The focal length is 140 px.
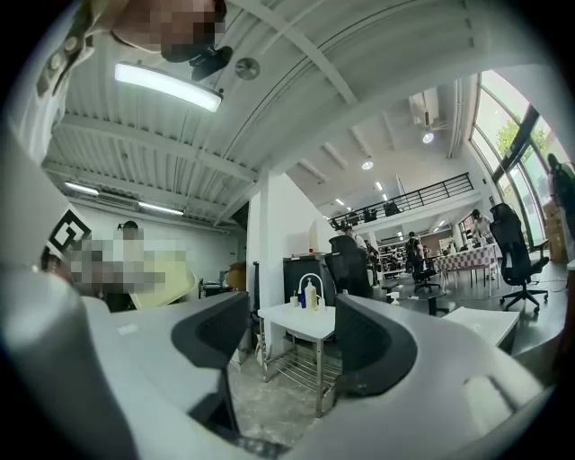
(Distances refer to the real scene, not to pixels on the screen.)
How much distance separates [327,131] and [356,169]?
598.4cm

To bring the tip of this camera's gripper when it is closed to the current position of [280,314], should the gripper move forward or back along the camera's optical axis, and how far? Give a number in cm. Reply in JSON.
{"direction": "forward", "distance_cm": 95.6}

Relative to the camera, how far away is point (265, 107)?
4.063ft

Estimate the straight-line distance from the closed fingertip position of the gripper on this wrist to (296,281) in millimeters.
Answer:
1577

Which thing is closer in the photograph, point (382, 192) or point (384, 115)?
point (384, 115)

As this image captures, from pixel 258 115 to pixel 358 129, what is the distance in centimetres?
492.7

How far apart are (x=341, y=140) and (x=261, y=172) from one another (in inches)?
187.04

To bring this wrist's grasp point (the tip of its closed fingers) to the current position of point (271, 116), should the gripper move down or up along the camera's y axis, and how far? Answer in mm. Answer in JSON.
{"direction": "up", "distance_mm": 1386}

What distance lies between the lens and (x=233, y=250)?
4.602 metres

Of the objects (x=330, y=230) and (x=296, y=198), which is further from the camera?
(x=296, y=198)

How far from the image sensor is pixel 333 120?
1218 millimetres

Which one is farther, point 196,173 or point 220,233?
point 220,233

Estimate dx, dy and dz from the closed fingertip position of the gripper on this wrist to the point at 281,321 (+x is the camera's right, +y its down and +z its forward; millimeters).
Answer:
(-55, 655, 798)

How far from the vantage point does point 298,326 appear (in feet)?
2.655

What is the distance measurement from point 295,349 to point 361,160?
24.292ft

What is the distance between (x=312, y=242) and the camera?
10.107ft

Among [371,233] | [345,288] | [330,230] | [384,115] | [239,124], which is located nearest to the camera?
[345,288]

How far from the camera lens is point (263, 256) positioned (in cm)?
164.8

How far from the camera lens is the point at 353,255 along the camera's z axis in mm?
1091

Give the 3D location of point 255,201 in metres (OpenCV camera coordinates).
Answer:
(-0.726, -0.543, 2.799)

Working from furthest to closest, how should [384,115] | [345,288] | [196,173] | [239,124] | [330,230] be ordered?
[384,115], [330,230], [196,173], [239,124], [345,288]

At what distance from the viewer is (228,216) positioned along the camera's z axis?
11.756ft

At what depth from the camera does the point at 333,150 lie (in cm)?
546.5

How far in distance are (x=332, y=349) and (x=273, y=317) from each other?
80.7 cm

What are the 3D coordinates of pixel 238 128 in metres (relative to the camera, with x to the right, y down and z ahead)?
(-0.667, -1.290, 1.472)

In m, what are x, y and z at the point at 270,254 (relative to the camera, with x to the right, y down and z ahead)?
(-0.231, 0.332, 1.617)

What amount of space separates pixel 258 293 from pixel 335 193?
650.3cm
